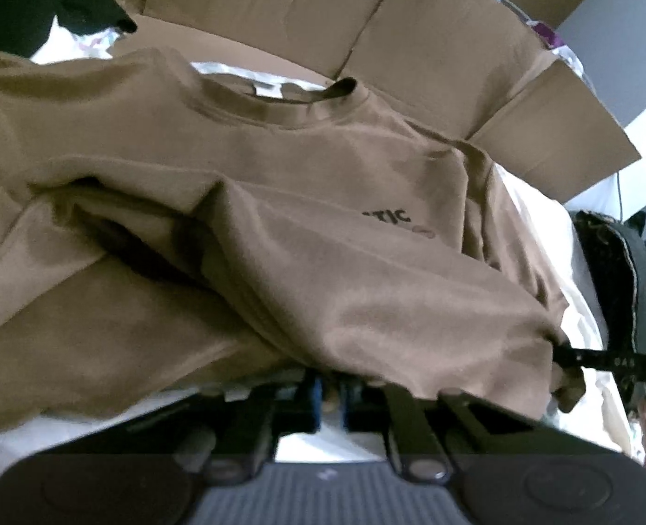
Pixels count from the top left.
Depth-wise, which is further back, the surface at [66, 411] or the surface at [324, 115]?
the surface at [324, 115]
Depth-wise, which is further back, the surface at [372, 80] or the surface at [171, 97]?
the surface at [372, 80]
Depth-wise, which is further back, the surface at [543, 517] or the surface at [251, 49]?
the surface at [251, 49]
Along the viewing direction, how far away is the surface at [227, 169]?
215 millimetres
How far is the surface at [251, 49] from the surface at [543, 517]?
478 millimetres
